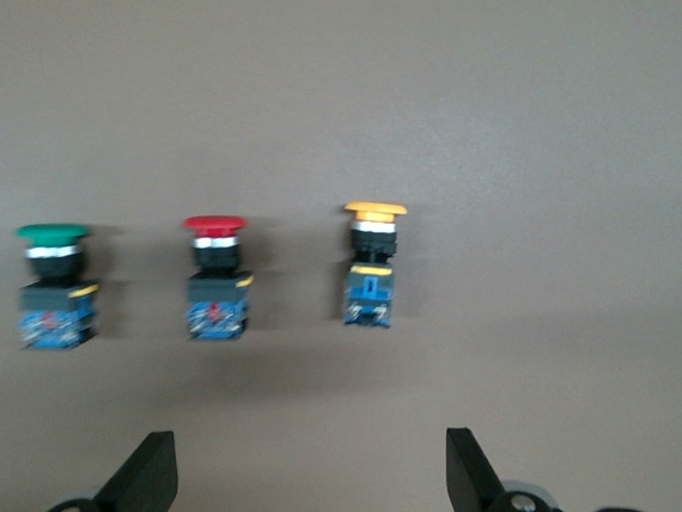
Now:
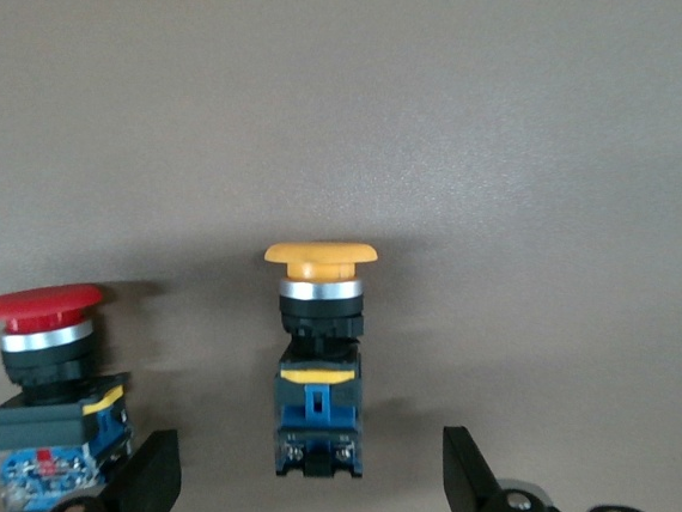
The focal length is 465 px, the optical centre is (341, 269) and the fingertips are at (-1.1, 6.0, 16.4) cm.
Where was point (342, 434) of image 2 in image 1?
[382, 305]
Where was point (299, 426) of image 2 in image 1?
[359, 298]
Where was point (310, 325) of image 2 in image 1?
[369, 245]
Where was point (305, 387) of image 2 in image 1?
[365, 277]
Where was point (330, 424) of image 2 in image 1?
[376, 298]
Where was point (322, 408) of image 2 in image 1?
[372, 290]
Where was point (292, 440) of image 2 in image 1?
[354, 306]
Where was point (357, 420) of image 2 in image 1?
[390, 298]
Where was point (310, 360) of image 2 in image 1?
[369, 263]
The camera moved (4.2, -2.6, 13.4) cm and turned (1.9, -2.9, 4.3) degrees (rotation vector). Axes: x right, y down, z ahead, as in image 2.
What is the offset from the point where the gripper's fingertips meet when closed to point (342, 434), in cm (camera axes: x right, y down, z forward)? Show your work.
Match in image 1: (382, 305)
Lens distortion: small
Corrected for the turn = (382, 305) rotated by (-1.9, 2.9, -4.3) degrees = (409, 317)
Parallax in y = 317 - 434 = -117 px
Pixels from centre = 317 - 269 = 48 px
Depth = (focal length * move down - pixels from centre * move ahead) / parallax = (465 * (-2.6) - 48 * 13.4) / (-117) = (-1209 - 643.2) / (-117) = -1852.2 / (-117) = 15.8 cm
Right of the camera = (x - centre x) * depth / focal length = (342 - 341) * 15.8 / 465 = 0.0 cm
Down from the camera = (y - centre y) * depth / focal length = (434 - 269) * 15.8 / 465 = 5.6 cm
From the fingertips = (right, down, depth) - fingertips = (0.0, 5.6, 15.8) - (-1.1, 6.0, 16.4) = (1.1, -0.4, -0.6) cm
Would the fingertips close on that exact spot? yes
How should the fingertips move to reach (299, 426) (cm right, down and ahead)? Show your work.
Match in image 1: (359, 298)
Lens distortion: small
Corrected for the turn = (359, 298) rotated by (-1.9, 2.9, -4.3) degrees = (385, 311)
Parallax in y = 311 - 426 = -115 px
Pixels from centre = 311 - 269 = 42 px
Depth = (focal length * move down - pixels from centre * move ahead) / parallax = (465 * (-2.6) - 42 * 13.4) / (-115) = (-1209 - 562.8) / (-115) = -1771.8 / (-115) = 15.4 cm
Right of the camera = (x - centre x) * depth / focal length = (299 - 341) * 15.4 / 465 = -1.4 cm
Down from the camera = (y - centre y) * depth / focal length = (426 - 269) * 15.4 / 465 = 5.2 cm
From the fingertips = (right, down, depth) - fingertips = (-1.4, 5.2, 15.4) - (-1.1, 6.0, 16.4) = (-0.3, -0.8, -1.0) cm
Would the fingertips close on that exact spot? yes
